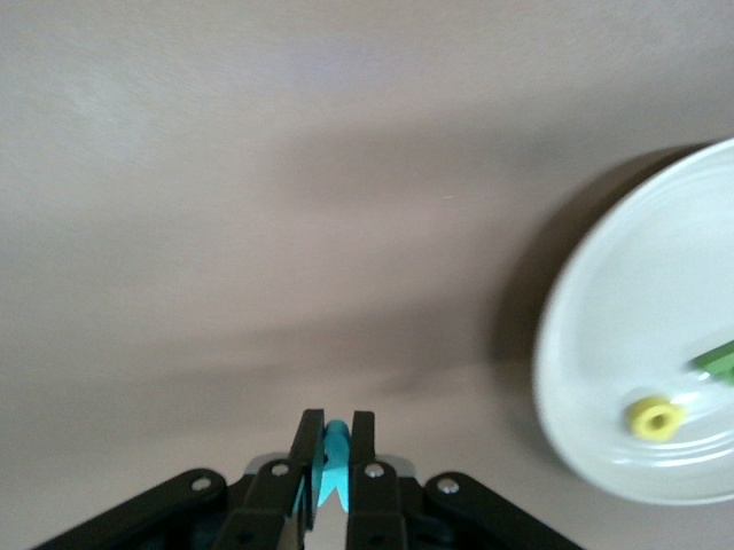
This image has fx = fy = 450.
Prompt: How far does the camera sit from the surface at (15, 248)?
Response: ~201 millimeters.

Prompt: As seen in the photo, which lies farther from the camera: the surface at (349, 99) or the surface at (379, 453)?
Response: The surface at (379, 453).

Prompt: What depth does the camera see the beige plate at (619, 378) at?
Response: ~237 millimeters.

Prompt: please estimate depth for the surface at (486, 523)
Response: ~95 millimeters.

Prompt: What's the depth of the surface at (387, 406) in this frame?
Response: ~239 millimeters.

